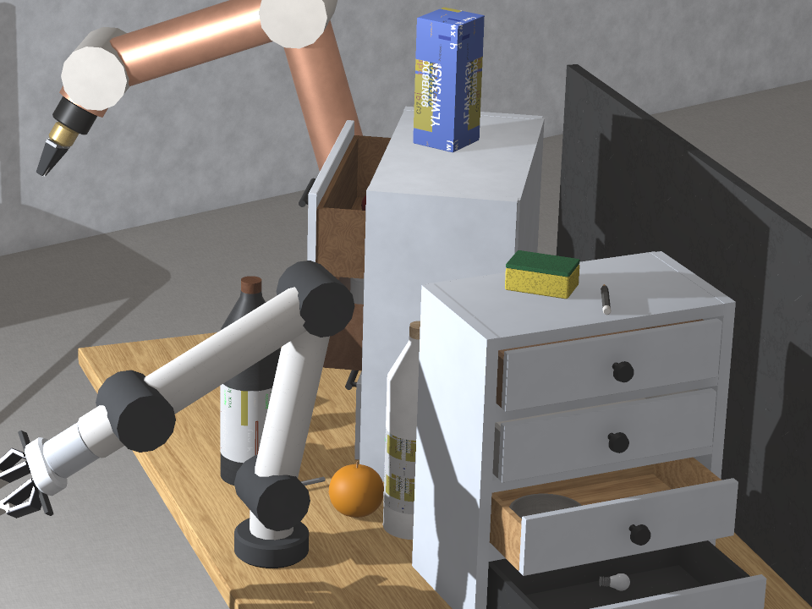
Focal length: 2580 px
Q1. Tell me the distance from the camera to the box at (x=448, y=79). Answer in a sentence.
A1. I'd estimate 3.78 meters.

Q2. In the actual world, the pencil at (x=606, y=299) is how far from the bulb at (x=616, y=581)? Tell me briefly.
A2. Around 0.40 meters.

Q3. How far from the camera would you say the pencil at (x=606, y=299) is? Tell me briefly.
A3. About 3.37 meters from the camera.

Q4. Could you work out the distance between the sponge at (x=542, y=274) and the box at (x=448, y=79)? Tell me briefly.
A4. 0.51 meters

